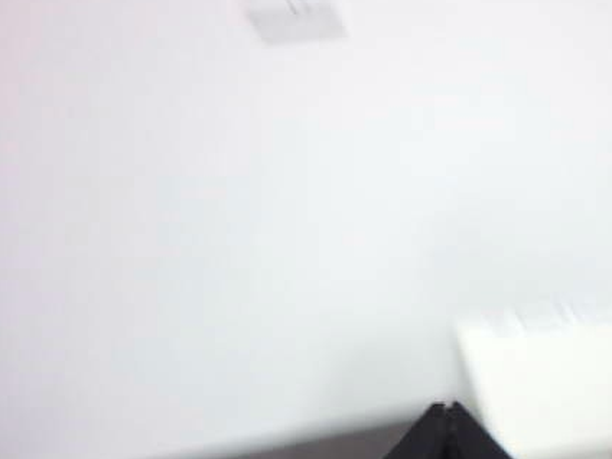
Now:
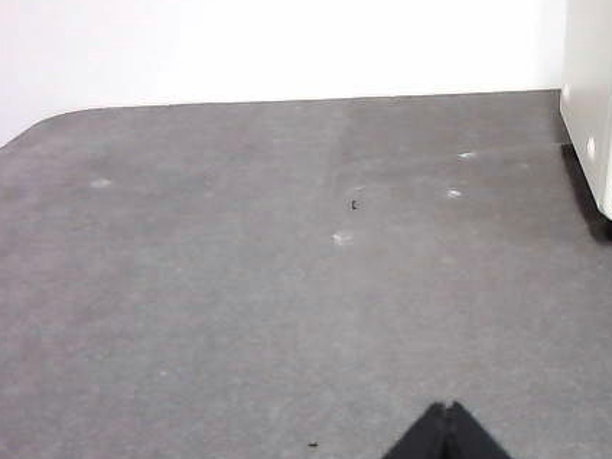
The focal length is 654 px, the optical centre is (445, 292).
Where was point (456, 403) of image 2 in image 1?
on the gripper
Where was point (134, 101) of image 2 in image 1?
out of view
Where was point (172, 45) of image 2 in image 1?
[118, 424]
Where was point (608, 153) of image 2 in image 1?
out of view
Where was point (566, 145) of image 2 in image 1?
out of view
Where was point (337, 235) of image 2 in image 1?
out of view
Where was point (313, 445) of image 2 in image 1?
out of view
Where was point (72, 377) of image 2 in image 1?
out of view
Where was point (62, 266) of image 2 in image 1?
out of view
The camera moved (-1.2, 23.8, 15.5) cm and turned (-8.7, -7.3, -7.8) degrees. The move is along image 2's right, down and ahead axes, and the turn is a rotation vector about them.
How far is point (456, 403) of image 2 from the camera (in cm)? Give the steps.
In image 1: it moves with the camera, so can't triangulate
Depth by eye ≈ 30.3 cm
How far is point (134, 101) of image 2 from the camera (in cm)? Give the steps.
In image 1: out of view, so can't triangulate
Depth by eye ≈ 69.4 cm
